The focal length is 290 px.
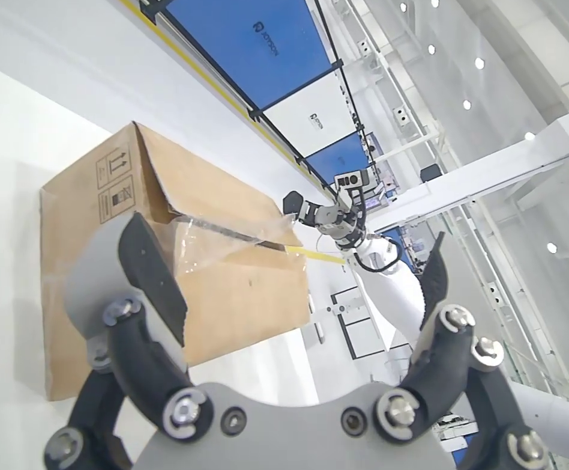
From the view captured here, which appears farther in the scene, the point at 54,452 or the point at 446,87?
the point at 446,87

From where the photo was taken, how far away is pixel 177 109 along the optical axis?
186.0cm

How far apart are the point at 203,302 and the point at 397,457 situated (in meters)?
0.238

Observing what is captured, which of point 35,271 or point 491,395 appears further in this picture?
point 35,271

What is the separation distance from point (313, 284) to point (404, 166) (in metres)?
4.221

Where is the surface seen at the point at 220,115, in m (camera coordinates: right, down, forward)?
(-0.551, -1.035, 2.431)

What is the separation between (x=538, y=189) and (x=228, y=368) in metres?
6.538

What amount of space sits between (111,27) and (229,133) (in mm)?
1114

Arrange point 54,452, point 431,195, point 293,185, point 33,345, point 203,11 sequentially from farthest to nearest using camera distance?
point 431,195, point 293,185, point 203,11, point 33,345, point 54,452

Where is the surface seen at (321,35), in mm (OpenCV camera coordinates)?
(333, -1821, 2482)

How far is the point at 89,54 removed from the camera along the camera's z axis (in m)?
1.312

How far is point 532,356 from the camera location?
206.23 inches

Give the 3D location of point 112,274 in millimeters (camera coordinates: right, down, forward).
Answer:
(-48, 11, 81)

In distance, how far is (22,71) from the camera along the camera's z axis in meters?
0.990

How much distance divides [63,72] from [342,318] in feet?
10.174

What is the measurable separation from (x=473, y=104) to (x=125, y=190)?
6914 mm

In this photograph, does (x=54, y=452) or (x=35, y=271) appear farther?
(x=35, y=271)

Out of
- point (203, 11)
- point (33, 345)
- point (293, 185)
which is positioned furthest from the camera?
point (293, 185)

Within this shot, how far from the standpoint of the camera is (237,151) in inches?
98.63

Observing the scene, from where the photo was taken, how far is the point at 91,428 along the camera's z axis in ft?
0.239

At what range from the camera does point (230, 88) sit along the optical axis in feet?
9.215

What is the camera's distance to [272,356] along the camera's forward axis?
666 mm

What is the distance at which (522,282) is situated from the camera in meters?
5.259
